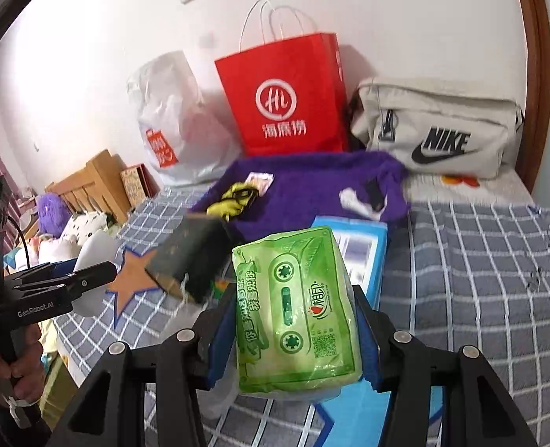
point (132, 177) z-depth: 87 cm
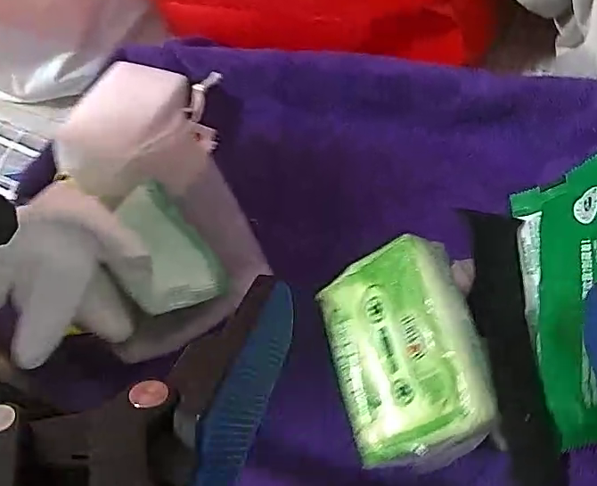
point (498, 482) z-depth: 18 cm
